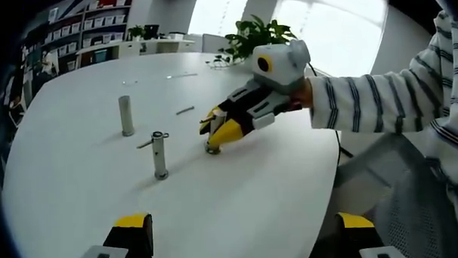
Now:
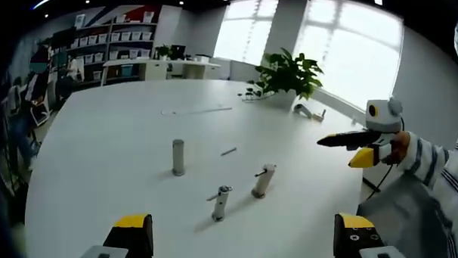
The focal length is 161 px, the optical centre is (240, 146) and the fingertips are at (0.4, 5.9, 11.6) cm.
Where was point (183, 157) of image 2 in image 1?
[130, 115]
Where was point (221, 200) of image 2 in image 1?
[156, 149]
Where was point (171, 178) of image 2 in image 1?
[120, 139]
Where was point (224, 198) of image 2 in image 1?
[158, 146]
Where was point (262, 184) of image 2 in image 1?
[211, 133]
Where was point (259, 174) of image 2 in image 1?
[205, 120]
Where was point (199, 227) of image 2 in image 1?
[140, 187]
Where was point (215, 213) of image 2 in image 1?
[157, 170]
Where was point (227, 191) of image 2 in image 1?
[161, 137]
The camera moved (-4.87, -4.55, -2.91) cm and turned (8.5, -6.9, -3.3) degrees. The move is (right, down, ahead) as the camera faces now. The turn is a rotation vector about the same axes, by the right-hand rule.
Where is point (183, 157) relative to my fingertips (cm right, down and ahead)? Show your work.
Same point in image 1: (130, 115)
Lens distortion: too large to triangulate
Estimated depth ≈ 26.5 cm
Right of the camera ≈ -10.0 cm
Down from the camera ≈ 1.8 cm
Offset = (right, down, depth) - fingertips = (-10.0, 1.8, 26.5) - (0.4, 5.9, 11.6) = (-10.4, -4.1, 14.9) cm
Between the fingers? no
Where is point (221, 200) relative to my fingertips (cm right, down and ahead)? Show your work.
Same point in image 1: (156, 149)
Lens distortion: too large to triangulate
Estimated depth ≈ 19.3 cm
Right of the camera ≈ -2.5 cm
Down from the camera ≈ 6.8 cm
Offset = (right, down, depth) - fingertips = (-2.5, 6.8, 19.3) - (0.4, 5.9, 11.6) = (-2.9, 0.9, 7.7) cm
Between the fingers? no
